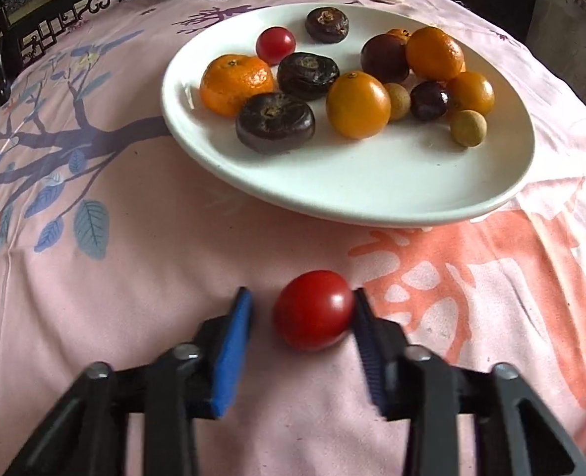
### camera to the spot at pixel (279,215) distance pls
15.0 centimeters

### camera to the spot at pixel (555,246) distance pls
13.7 centimeters

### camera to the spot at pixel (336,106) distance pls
14.9 centimeters

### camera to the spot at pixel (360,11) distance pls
23.1 centimeters

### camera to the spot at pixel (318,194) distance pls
14.6 centimeters

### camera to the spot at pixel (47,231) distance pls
14.3 centimeters

